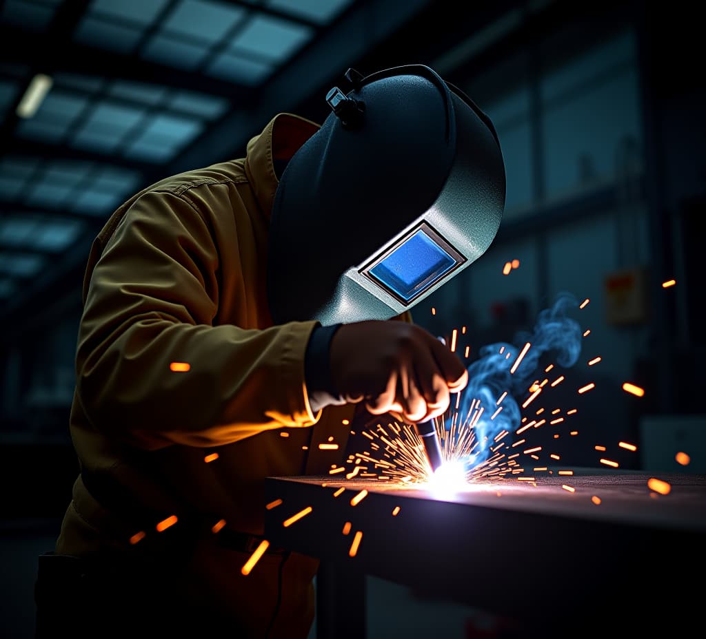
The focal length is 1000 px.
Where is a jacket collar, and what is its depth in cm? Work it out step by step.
Location: (271, 148)
Edges: (255, 196), (294, 116)
Apparent size = √((294 - 255)² + (196 - 116)²) = 89 px
Actual size ≈ 11.3 cm
Depth = focal length · actual size / apparent size = 1000 · 11.3 / 89 = 127.0 cm
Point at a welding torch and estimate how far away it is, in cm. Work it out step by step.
Location: (430, 442)
Edges: (424, 422), (437, 467)
Apparent size = √((437 - 424)² + (467 - 422)²) = 47 px
Actual size ≈ 5.3 cm
Depth = focal length · actual size / apparent size = 1000 · 5.3 / 47 = 112.8 cm
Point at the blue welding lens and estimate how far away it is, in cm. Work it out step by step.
Location: (414, 266)
Edges: (376, 282), (451, 249)
Apparent size = √((451 - 376)² + (282 - 249)²) = 82 px
Actual size ≈ 9.3 cm
Depth = focal length · actual size / apparent size = 1000 · 9.3 / 82 = 113.4 cm
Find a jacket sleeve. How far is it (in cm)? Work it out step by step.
Location: (180, 340)
Edges: (110, 236), (243, 437)
Apparent size = √((243 - 110)² + (437 - 236)²) = 241 px
Actual size ≈ 23.4 cm
Depth = focal length · actual size / apparent size = 1000 · 23.4 / 241 = 97.1 cm
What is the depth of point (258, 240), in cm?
122.4
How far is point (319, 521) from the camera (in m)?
0.947
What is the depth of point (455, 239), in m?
1.087
